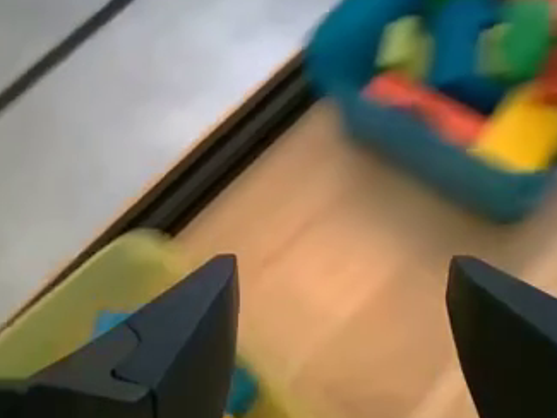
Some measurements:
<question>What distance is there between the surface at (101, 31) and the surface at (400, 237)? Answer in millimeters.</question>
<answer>1595 millimeters</answer>
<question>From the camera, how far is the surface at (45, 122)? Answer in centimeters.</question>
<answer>152.1 centimeters</answer>
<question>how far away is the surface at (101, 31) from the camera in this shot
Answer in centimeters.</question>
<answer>165.1 centimeters</answer>
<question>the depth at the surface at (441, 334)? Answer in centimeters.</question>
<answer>25.1 centimeters</answer>
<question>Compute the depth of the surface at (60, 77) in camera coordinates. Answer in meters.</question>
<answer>1.591 meters</answer>
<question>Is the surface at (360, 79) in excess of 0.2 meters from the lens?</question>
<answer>yep</answer>
